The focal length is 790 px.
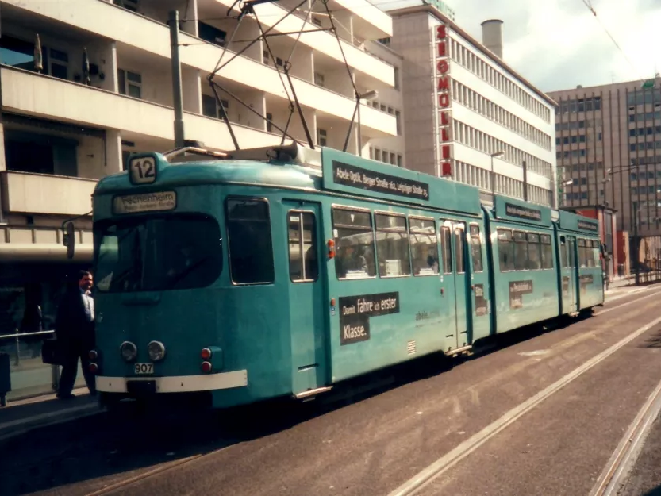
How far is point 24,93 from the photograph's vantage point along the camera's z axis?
2104 centimetres

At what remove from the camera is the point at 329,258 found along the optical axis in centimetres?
1005

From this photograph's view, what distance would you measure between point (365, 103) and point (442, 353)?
105 ft

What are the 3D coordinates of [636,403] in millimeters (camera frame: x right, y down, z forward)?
(3940, 2006, 10221)

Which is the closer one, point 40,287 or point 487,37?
point 40,287

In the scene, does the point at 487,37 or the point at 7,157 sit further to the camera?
the point at 487,37

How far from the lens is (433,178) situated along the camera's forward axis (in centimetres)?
1354

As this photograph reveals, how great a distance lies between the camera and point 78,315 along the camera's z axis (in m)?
12.2

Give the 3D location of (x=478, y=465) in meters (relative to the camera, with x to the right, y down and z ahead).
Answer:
(1.36, 2.01, 7.31)

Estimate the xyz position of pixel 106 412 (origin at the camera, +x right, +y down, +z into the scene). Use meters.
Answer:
(-3.16, 2.32, 11.17)

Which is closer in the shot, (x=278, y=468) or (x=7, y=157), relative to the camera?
(x=278, y=468)

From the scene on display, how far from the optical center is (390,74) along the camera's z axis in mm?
41984

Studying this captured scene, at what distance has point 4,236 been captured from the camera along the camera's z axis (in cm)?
2046

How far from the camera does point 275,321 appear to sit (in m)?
9.10

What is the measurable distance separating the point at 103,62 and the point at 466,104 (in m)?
37.6

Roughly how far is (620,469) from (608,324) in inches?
667

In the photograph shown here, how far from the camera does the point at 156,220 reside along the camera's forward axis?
8.86 metres

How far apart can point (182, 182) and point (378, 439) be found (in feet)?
11.7

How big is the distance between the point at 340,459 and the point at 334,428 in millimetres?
1584

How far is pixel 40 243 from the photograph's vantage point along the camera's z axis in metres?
21.0

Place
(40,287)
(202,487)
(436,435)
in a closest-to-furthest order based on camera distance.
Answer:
(202,487), (436,435), (40,287)

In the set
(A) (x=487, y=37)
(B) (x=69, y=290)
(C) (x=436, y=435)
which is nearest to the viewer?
(C) (x=436, y=435)

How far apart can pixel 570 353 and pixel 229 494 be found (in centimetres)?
1083
